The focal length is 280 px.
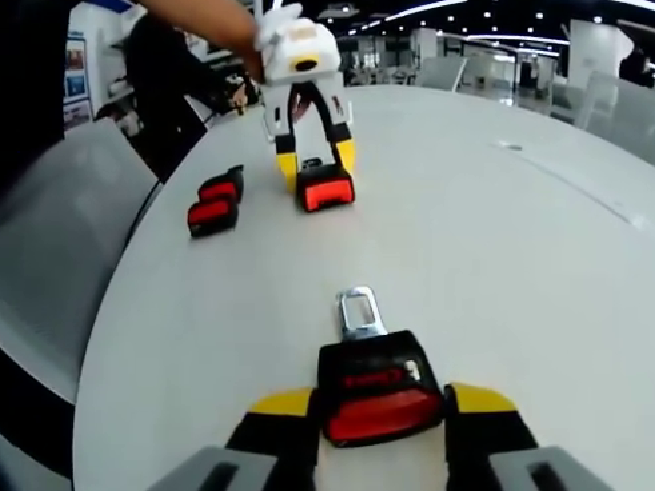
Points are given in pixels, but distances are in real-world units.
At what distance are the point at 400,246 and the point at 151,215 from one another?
0.35 m

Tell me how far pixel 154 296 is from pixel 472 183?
343 millimetres

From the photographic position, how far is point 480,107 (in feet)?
2.48

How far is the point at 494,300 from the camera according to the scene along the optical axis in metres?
0.15

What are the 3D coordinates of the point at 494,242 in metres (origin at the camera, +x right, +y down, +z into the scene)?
(0.132, -0.004, 0.196)

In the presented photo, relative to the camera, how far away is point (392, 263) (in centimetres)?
19.4

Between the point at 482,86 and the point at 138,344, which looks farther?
the point at 482,86

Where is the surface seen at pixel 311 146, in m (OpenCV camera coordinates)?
(-0.032, -0.173, 0.471)

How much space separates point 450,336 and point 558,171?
36.4cm

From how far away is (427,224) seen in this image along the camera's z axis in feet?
0.75

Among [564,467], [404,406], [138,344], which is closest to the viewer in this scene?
[564,467]

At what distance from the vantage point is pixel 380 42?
5.13m

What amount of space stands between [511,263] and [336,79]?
251 mm

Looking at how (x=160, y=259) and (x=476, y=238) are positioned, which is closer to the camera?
(x=476, y=238)

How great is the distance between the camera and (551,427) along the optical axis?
7.9cm

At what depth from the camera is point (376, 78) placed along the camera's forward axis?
5.22m

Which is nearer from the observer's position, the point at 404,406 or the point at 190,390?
the point at 404,406

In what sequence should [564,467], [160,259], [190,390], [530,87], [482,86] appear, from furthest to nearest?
[482,86] → [530,87] → [160,259] → [190,390] → [564,467]

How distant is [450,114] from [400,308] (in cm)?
67.7

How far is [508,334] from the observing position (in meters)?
0.13

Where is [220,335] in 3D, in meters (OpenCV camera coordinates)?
(-0.070, 0.055, 0.164)

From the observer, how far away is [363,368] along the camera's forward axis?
0.11 metres
